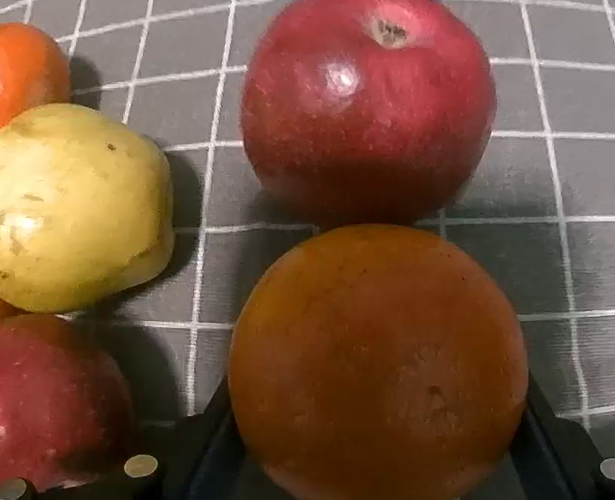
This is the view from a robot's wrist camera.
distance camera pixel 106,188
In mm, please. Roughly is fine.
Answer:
117 millimetres.
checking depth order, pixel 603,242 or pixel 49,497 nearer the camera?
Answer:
Pixel 49,497.
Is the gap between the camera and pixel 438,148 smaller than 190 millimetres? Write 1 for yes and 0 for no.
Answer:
1
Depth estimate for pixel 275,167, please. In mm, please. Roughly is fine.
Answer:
113 millimetres.
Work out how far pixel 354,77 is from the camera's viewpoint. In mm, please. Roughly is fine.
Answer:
97 millimetres.
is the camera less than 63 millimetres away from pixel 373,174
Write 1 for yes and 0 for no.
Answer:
0
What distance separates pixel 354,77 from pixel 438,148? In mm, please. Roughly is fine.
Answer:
26 millimetres.
